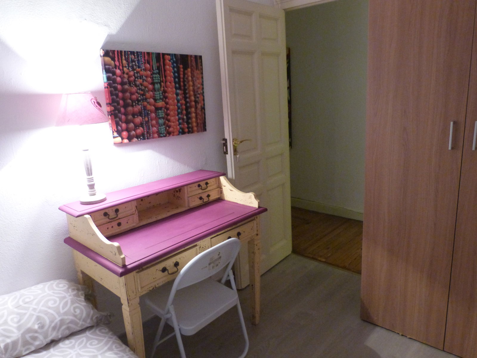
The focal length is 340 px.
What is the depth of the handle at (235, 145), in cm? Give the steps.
Edge pixels: (232, 140), (251, 140)
True size: about 12.9 cm
Apparent size = 251 - 232 = 19 px
Depth = focal length * true size / apparent size = 340 * 12.9 / 19 = 230.8 cm
